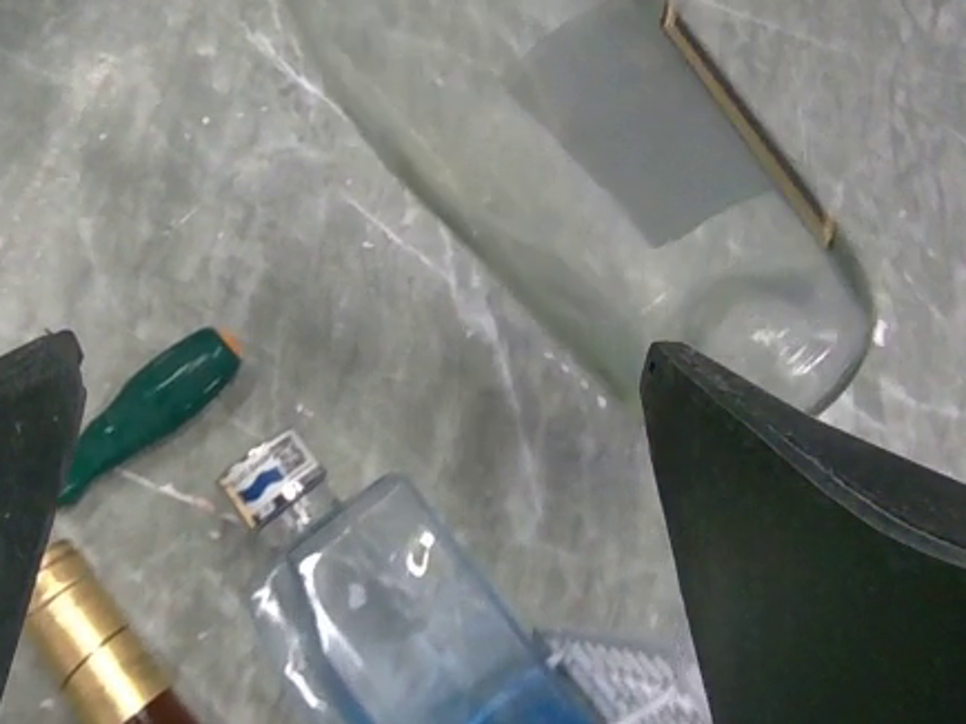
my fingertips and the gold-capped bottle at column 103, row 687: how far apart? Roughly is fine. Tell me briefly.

223 mm away.

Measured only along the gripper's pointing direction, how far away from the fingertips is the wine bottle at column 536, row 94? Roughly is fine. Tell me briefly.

92 mm along the approach axis.

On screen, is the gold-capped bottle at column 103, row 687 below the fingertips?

Yes.

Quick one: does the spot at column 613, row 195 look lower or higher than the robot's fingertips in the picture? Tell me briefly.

In the picture, the spot at column 613, row 195 appears higher than the robot's fingertips.

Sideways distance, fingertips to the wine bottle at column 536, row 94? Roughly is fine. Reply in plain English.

Roughly 39 mm right for the wine bottle at column 536, row 94.

